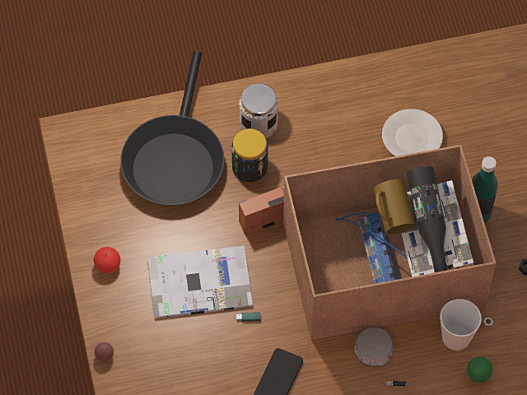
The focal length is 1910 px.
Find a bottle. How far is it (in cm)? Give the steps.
Pixel: (486, 187)
Endpoints: (475, 190), (497, 188)
Apparent size = √((497 - 475)² + (190 - 188)²) = 22 px
True size ≈ 4.8 cm
Distance from the camera = focal length × true size / apparent size = 1910 × 4.8 / 22 = 416.7 cm
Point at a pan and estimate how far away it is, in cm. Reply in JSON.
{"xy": [174, 154], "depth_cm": 447.4}
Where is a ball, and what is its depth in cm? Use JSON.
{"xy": [104, 351], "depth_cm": 419.1}
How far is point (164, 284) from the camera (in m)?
4.305
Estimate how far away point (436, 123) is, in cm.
450.1
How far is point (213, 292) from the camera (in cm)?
429.5
